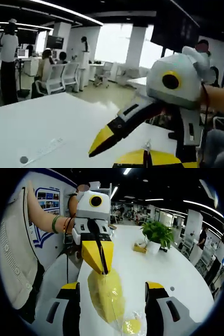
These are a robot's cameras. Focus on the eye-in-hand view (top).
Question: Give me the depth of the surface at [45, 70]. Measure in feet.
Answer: 7.2 ft

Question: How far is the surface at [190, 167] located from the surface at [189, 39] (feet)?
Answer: 3.5 ft

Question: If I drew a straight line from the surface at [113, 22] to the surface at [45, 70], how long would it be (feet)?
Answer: 13.9 ft

